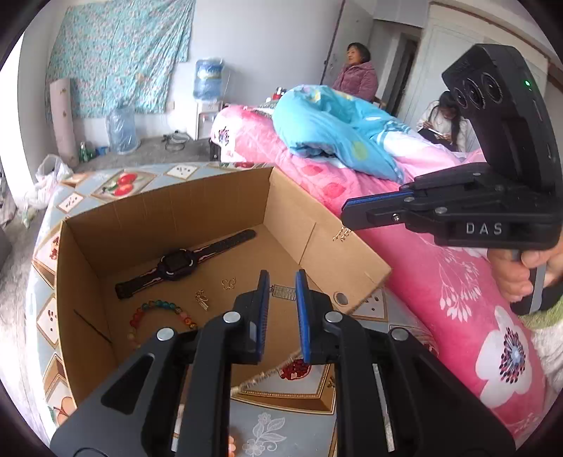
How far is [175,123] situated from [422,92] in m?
2.713

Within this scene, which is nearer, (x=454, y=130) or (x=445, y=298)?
(x=445, y=298)

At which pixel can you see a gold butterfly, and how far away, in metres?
[228, 283], 0.273 metres

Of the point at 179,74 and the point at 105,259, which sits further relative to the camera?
the point at 179,74

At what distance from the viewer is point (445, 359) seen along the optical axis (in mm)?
225

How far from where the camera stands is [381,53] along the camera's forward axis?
7.442ft

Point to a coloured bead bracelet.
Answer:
(158, 313)

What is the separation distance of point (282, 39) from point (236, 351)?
2.432 metres

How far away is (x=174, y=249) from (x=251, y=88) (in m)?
2.096

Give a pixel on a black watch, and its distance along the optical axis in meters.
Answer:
(176, 267), 0.254 meters

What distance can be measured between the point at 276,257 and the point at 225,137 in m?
0.598

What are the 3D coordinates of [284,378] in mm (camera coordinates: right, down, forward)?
(1, 171, 195)

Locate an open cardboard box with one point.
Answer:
(211, 200)

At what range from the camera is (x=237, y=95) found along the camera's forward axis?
1.822 metres

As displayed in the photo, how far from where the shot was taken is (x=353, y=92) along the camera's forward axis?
148.5 centimetres

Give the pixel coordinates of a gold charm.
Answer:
[202,299]

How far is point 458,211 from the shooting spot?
83 millimetres

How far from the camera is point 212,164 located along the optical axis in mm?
501

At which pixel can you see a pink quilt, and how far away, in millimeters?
(457, 281), 303 millimeters

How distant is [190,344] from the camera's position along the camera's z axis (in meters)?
0.063

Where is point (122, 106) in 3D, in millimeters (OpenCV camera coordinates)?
(-1332, -977, 1222)

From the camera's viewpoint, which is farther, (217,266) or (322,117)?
(322,117)

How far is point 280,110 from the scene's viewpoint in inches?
20.46
